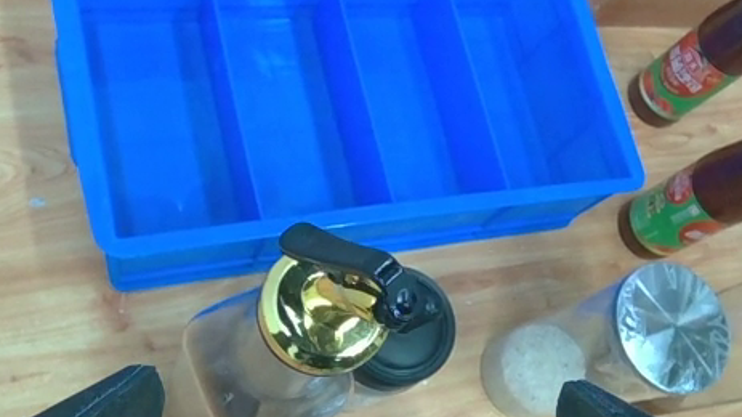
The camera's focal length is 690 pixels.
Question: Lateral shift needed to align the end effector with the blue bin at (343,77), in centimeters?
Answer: 1.5 centimeters to the left

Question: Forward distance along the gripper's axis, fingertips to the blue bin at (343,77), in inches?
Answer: 13.0 inches

